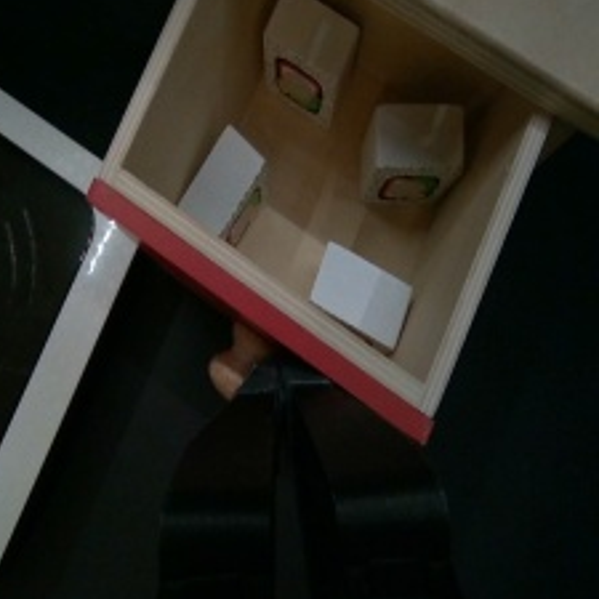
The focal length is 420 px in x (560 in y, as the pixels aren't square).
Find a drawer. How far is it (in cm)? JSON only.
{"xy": [206, 73], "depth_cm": 15.1}
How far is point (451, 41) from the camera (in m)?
0.11
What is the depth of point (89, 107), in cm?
20.2
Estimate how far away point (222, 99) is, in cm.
17.4
